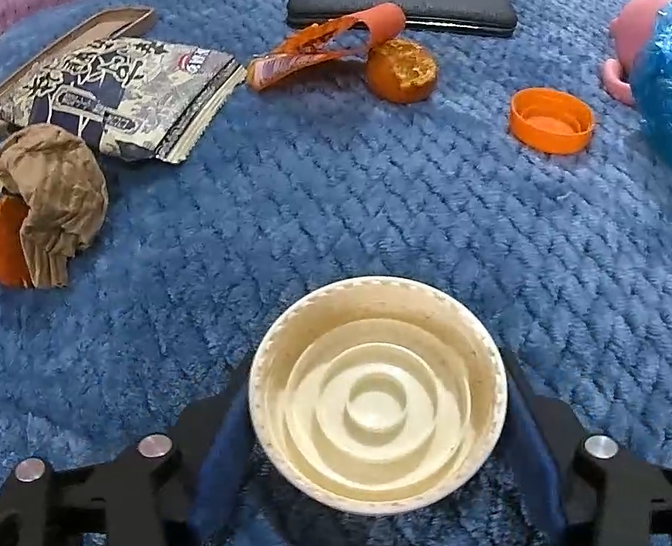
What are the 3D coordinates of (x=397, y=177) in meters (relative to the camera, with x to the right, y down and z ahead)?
(0.023, -0.036, 0.167)

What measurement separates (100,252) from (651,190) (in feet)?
0.746

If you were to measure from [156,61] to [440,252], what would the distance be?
6.88 inches

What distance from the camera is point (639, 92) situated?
0.162m

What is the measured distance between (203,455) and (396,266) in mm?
85

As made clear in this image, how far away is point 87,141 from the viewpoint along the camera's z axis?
164mm

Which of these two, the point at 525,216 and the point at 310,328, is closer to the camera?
the point at 310,328

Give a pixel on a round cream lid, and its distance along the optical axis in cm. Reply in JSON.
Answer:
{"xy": [376, 393], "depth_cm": 10.8}

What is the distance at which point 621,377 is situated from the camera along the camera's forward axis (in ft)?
0.366

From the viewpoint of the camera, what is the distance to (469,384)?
104 mm

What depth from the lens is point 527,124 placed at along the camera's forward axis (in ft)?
0.568

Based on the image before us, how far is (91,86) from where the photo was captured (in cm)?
17.9

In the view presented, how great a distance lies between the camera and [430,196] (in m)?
0.160

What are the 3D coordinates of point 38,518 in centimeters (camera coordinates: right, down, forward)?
(-5.0, 4.1, 5.4)

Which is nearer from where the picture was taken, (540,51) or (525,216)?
(525,216)

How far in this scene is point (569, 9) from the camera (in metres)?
0.273

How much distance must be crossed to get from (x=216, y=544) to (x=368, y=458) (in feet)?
0.142

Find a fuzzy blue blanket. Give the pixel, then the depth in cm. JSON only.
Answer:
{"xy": [376, 207], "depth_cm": 15.8}

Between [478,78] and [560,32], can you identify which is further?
[560,32]
